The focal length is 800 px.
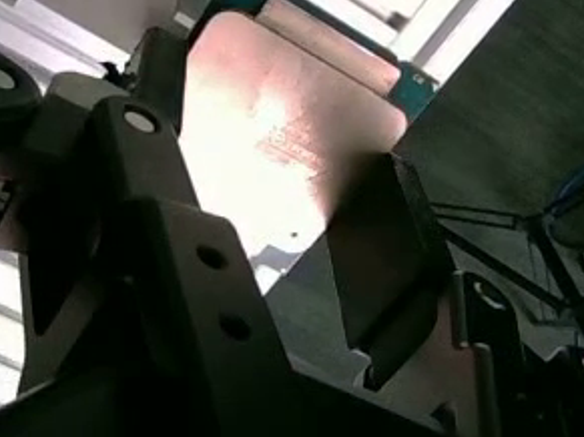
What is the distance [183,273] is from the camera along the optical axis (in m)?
0.081

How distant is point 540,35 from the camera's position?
130.4 cm

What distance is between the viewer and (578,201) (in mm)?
1358

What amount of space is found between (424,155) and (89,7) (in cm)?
110.1

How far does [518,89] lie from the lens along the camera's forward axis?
1.359 meters

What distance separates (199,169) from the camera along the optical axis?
0.149 m

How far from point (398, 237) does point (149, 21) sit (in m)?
0.274

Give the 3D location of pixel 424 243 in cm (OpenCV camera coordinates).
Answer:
(2.1, 0.4, 13.2)

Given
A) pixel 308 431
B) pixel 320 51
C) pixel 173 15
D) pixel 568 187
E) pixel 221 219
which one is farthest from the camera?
pixel 568 187

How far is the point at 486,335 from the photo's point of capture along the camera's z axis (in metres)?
0.109

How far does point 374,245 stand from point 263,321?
65 millimetres

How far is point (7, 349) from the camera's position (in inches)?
19.85

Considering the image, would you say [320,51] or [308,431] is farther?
[320,51]

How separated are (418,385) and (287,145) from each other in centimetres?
5.5

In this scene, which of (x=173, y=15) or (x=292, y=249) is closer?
(x=292, y=249)

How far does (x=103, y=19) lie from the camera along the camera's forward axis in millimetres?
377

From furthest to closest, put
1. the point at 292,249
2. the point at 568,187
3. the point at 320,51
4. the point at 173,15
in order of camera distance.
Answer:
the point at 568,187, the point at 173,15, the point at 292,249, the point at 320,51

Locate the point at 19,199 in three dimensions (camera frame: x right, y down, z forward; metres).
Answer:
(-0.036, -0.003, 0.103)

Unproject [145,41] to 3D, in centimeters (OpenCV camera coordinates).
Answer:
(-2.6, -3.2, 13.8)

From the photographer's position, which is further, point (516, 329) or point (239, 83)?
point (239, 83)

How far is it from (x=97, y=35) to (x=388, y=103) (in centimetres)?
27.1

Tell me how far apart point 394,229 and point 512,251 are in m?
1.362

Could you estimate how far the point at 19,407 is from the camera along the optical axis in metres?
0.069
